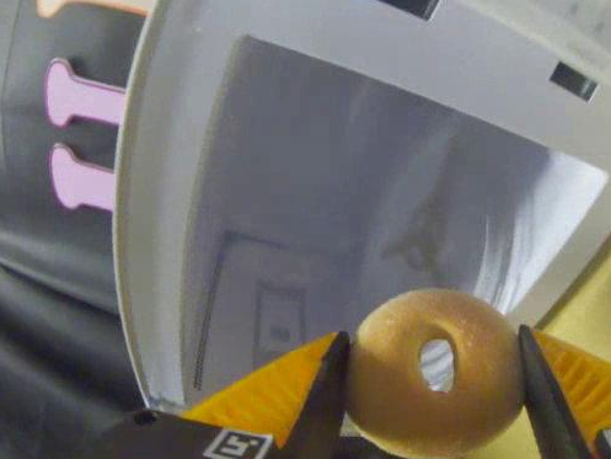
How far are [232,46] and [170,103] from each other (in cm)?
3.1

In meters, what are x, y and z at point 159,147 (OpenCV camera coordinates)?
(-0.056, -0.031, 0.137)

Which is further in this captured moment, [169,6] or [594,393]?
[169,6]

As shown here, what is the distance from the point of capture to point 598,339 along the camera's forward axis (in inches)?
6.89

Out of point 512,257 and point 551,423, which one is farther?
point 512,257

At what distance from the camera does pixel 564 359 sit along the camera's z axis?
9.9cm

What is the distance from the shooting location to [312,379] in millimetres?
114

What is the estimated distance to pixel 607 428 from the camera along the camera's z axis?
58 mm

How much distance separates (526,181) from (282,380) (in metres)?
0.182

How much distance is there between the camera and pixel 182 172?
14.4 centimetres

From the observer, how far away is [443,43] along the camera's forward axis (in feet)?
0.373

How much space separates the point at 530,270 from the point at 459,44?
0.144m

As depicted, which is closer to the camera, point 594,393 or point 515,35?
point 594,393

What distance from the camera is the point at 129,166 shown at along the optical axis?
140 millimetres

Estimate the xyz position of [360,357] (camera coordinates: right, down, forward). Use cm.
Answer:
(1.6, 4.9, 12.5)

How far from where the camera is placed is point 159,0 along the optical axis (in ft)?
0.337

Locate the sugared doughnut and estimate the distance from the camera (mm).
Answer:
(434, 393), 108 mm

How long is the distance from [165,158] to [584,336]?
0.243 meters
